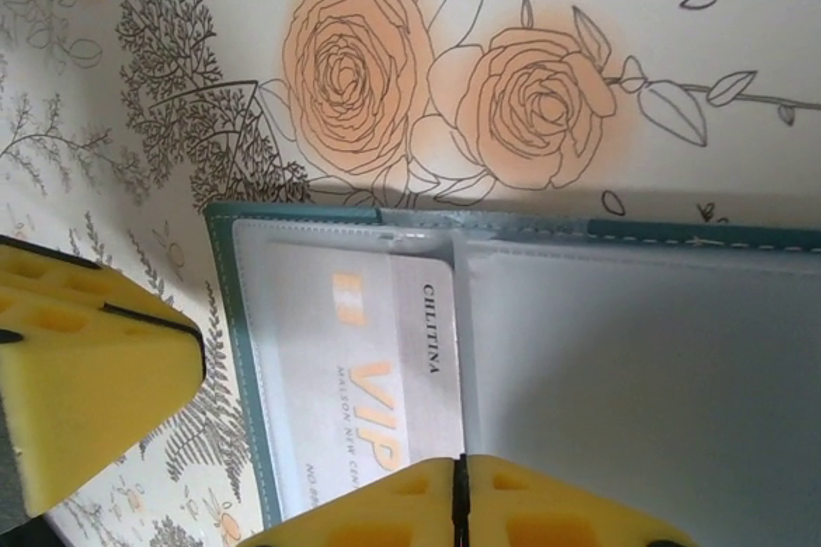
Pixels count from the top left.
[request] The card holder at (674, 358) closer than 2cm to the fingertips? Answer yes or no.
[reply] No.
